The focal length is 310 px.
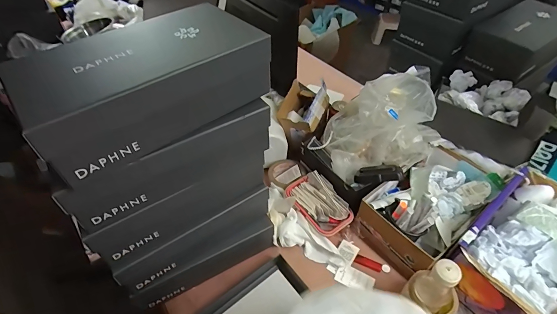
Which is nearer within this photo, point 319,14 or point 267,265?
point 267,265

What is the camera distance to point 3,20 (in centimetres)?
93.6

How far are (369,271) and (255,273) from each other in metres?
0.253

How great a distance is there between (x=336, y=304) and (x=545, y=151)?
578 millimetres

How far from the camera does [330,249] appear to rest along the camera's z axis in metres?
0.689

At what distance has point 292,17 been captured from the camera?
83.3 centimetres

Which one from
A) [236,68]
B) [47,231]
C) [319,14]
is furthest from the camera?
[319,14]

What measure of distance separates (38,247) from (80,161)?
1.398 m

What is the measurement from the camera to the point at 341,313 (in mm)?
427

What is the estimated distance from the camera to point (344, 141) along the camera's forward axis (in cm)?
77.1

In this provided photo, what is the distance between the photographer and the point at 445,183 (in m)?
0.760

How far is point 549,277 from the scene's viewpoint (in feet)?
1.777

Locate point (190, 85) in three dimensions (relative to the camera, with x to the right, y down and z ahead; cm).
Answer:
(-10.7, -8.8, 37.5)

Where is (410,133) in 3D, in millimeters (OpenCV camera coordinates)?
(308, -54, 718)

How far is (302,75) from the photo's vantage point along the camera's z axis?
3.834 feet

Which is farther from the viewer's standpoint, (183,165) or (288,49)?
(288,49)

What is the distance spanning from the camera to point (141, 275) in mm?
528

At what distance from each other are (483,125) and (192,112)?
68.1 centimetres

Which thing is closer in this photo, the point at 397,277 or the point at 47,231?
the point at 397,277

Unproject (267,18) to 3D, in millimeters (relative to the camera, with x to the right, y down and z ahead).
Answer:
(-30, -367, 815)

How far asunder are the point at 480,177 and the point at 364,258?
13.62 inches

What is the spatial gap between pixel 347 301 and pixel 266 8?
69.4 centimetres

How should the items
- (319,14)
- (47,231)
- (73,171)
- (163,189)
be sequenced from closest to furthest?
(73,171) < (163,189) < (47,231) < (319,14)
